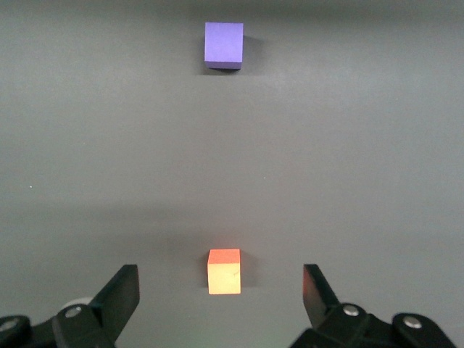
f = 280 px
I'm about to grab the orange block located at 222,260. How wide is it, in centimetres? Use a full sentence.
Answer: A grasp on the orange block located at 222,260 requires a jaw opening of about 5.8 cm.
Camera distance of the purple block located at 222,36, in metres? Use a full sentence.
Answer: The purple block located at 222,36 has a depth from the camera of 0.446 m.
